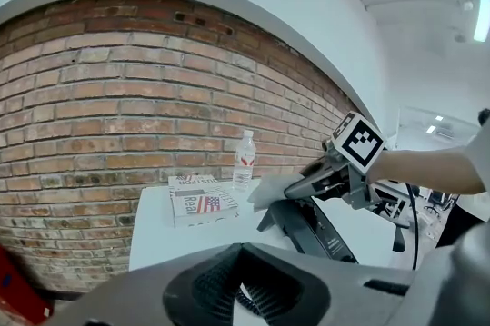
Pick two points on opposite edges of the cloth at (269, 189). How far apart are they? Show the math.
Actual size ≈ 12.0 cm
Opposite edges: (248, 200), (300, 175)
Size in the image = √((300 - 248)² + (200 - 175)²) = 58 px
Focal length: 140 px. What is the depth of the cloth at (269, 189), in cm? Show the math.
Distance = focal length × actual size / size in the image = 140 × 12.0 / 58 = 29.0 cm
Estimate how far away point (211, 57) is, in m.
0.402
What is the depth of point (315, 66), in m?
0.642
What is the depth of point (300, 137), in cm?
76.5
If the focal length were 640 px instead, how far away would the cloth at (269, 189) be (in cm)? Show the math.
Distance = focal length × actual size / size in the image = 640 × 12.0 / 58 = 132.4 cm
